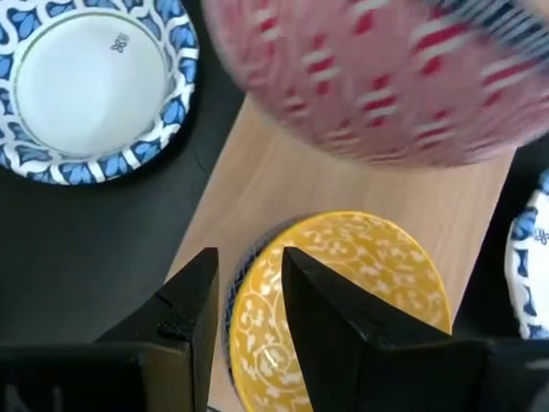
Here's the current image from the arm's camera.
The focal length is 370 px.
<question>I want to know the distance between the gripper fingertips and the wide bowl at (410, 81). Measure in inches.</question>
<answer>~2.4 inches</answer>
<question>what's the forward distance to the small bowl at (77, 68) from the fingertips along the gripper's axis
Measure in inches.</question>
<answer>~9.5 inches</answer>
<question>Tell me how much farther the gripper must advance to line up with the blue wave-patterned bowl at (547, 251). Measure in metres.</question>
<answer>~0.176 metres</answer>
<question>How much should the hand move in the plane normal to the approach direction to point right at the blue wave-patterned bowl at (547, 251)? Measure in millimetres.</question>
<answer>right by 256 millimetres, then down by 87 millimetres</answer>
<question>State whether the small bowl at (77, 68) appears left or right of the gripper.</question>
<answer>left</answer>
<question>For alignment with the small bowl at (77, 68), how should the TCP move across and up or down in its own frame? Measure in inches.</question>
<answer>left by 5.4 inches, then up by 2.1 inches</answer>
